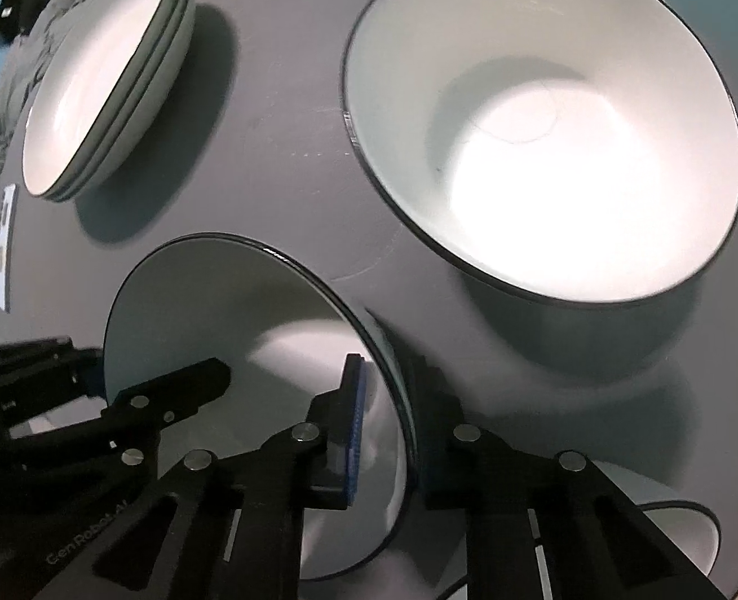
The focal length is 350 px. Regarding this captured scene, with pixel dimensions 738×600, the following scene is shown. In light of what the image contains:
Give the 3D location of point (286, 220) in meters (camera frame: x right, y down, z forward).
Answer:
(-0.035, -0.033, 0.139)

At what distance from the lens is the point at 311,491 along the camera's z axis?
66 mm

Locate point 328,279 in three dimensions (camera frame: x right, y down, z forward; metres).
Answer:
(-0.016, -0.008, 0.135)

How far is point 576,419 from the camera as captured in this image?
0.114m

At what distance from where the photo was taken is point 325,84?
0.132 meters

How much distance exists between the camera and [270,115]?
139 millimetres

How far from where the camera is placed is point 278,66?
0.450 feet

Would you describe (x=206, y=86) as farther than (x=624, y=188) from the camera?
Yes

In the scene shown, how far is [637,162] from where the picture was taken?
0.310ft

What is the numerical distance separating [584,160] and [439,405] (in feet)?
0.333

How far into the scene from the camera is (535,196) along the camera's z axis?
0.359 ft

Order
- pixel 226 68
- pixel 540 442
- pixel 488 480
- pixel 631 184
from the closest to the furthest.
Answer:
pixel 488 480, pixel 631 184, pixel 540 442, pixel 226 68

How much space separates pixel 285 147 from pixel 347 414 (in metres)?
0.112

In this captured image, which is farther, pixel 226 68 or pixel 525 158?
pixel 226 68

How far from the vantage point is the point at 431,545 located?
131mm

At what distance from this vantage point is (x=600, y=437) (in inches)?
4.36

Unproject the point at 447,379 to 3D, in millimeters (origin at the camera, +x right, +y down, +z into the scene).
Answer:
(29, 30, 126)

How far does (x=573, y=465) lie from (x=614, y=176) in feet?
0.335

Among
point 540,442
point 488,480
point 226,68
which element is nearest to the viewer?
point 488,480

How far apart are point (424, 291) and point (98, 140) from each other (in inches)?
6.17

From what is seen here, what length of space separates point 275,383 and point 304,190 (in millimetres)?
81

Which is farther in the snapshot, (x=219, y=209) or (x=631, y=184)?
(x=219, y=209)

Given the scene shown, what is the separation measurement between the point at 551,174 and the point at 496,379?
0.078 meters
